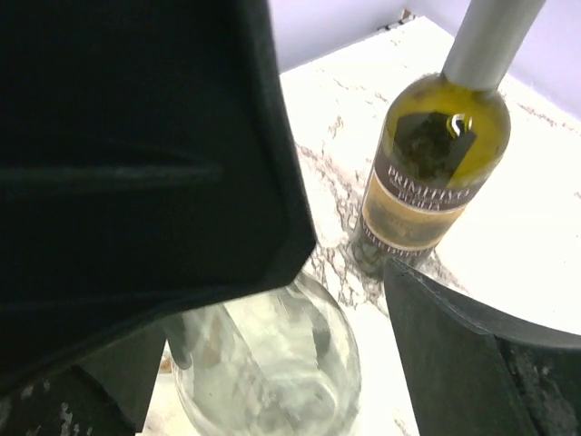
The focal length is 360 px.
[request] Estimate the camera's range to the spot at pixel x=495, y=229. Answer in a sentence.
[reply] I'd estimate 15.2 in.
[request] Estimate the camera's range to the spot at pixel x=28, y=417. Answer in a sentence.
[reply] I'd estimate 2.7 in.
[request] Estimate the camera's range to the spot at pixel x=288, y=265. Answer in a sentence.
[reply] I'd estimate 2.5 in.
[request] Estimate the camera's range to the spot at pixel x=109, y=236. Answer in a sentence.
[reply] I'd estimate 1.6 in.
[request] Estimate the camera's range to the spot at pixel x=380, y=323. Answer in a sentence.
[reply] I'd estimate 13.3 in.
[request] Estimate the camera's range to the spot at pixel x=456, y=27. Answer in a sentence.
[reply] I'd estimate 21.7 in.
